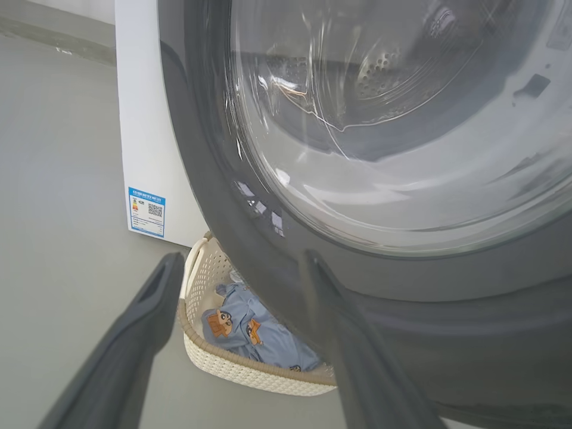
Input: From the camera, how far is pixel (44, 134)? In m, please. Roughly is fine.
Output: Around 0.66 meters.
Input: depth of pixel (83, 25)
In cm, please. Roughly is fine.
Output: That's 100 centimeters.
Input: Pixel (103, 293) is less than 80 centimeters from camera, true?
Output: Yes.
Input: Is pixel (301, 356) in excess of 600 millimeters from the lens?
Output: No.
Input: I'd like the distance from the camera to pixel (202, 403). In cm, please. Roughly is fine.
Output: That's 41 centimeters.
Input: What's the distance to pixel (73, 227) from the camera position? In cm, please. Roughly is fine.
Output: It's roughly 52 centimeters from the lens.
